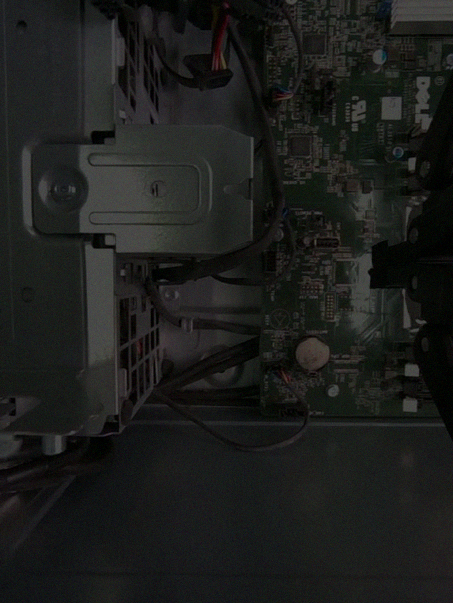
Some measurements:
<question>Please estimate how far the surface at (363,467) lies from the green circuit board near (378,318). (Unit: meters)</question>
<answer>0.088</answer>
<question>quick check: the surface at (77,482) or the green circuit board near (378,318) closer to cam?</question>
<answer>surface at (77,482)</answer>
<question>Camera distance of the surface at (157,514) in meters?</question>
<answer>0.140</answer>
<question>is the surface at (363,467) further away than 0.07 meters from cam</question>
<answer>Yep</answer>
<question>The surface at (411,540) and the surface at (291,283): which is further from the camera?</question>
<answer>surface at (291,283)</answer>
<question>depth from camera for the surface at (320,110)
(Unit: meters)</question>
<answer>0.216</answer>
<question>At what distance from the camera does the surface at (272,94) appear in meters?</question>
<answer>0.202</answer>
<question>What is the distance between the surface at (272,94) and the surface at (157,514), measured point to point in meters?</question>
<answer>0.209</answer>
